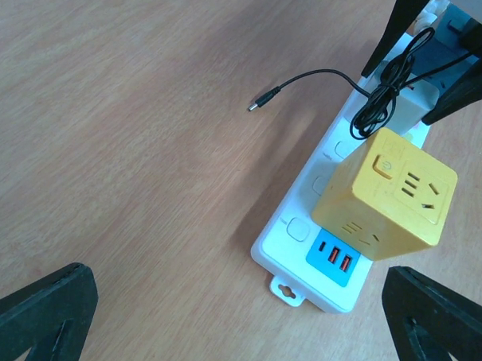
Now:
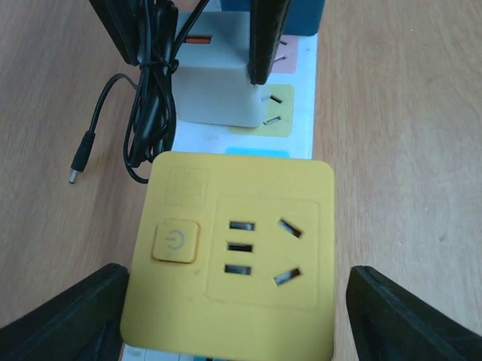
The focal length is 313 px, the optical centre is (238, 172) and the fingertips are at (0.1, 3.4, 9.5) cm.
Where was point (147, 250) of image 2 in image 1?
[371, 163]
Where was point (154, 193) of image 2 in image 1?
[378, 142]
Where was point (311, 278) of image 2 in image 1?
[437, 212]
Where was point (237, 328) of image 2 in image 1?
[401, 213]
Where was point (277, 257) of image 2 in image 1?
[425, 196]
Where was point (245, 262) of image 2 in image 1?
[411, 191]
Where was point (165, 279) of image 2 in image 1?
[376, 178]
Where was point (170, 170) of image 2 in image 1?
[386, 136]
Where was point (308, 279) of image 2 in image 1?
[436, 211]
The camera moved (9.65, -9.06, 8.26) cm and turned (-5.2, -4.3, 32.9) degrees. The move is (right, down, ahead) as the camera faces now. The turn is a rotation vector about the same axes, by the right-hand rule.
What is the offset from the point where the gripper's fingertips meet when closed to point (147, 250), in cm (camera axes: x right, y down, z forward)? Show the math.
In image 1: (371, 163)
Lens distortion: small
Corrected for the turn = (371, 163) rotated by (5.2, 4.3, -32.9) degrees = (365, 54)
Shift in x = 365 - 147 = 218 px
Pixels from centre = 365 - 238 = 127 px
Depth = (focal length * move right - pixels from centre * move ahead) / shift = (313 * 9.65 - 127 * 8.26) / 218 = (3020.45 - 1049.02) / 218 = 1971.43 / 218 = 9.0 cm
Right of the camera = (x - centre x) * depth / focal length = (147 - 238) * 9.0 / 313 = -2.6 cm
Down from the camera = (y - centre y) * depth / focal length = (250 - 172) * 9.0 / 313 = 2.2 cm
From the fingertips = (right, down, depth) - fingertips = (-2.6, 2.2, 9.0) - (0.1, 3.4, 9.5) = (-2.7, -1.2, -0.5) cm
Would closing now pinch that exact spot? maybe
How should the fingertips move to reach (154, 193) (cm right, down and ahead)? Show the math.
In image 1: (378, 142)
Lens distortion: small
Corrected for the turn = (378, 142) rotated by (5.2, 4.3, -32.9) degrees = (360, 30)
Shift in x = 360 - 154 = 206 px
Pixels from centre = 360 - 238 = 122 px
Depth = (focal length * move right - pixels from centre * move ahead) / shift = (313 * 9.65 - 122 * 8.26) / 206 = (3020.45 - 1007.72) / 206 = 2012.73 / 206 = 9.8 cm
Right of the camera = (x - centre x) * depth / focal length = (154 - 238) * 9.8 / 313 = -2.6 cm
Down from the camera = (y - centre y) * depth / focal length = (193 - 172) * 9.8 / 313 = 0.7 cm
From the fingertips = (right, down, depth) - fingertips = (-2.6, 0.7, 9.8) - (0.1, 3.4, 9.5) = (-2.7, -2.7, 0.3) cm
Would closing now pinch that exact spot? no
